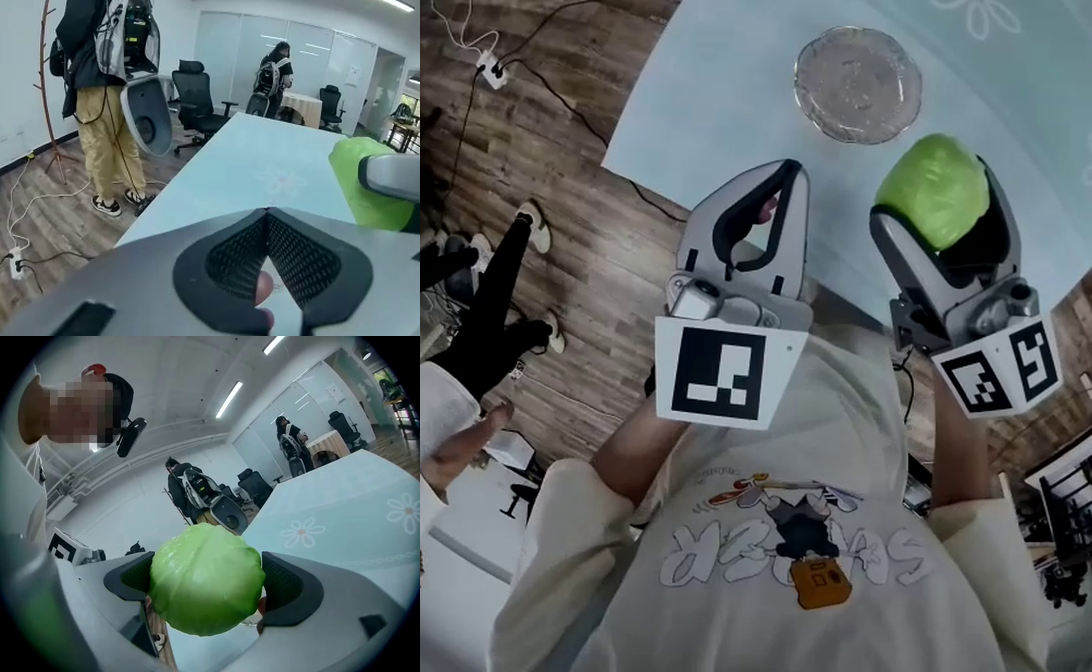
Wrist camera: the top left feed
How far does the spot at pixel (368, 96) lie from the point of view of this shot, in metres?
2.674 m
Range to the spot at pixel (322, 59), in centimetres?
231.2 cm
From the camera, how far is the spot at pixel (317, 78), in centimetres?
255.6 cm
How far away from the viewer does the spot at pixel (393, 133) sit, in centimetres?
187.2 cm
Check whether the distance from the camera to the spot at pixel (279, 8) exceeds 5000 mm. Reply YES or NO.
NO
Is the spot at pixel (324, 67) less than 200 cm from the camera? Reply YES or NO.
NO
